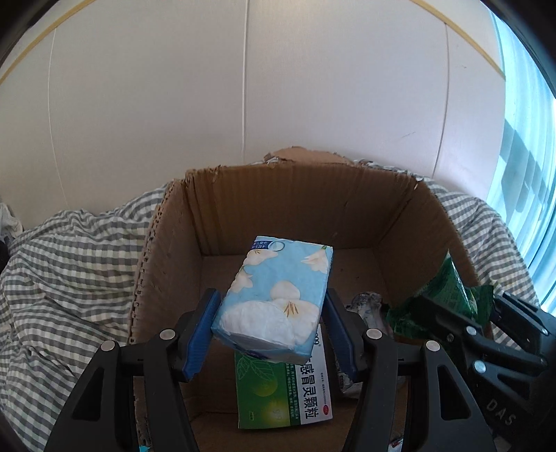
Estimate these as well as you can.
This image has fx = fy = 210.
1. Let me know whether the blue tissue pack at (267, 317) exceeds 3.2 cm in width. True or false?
true
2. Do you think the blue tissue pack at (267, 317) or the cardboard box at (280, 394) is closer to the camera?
The nearer one is the blue tissue pack.
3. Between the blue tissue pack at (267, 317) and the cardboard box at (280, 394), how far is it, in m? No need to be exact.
Roughly 0.10 m in a straight line.
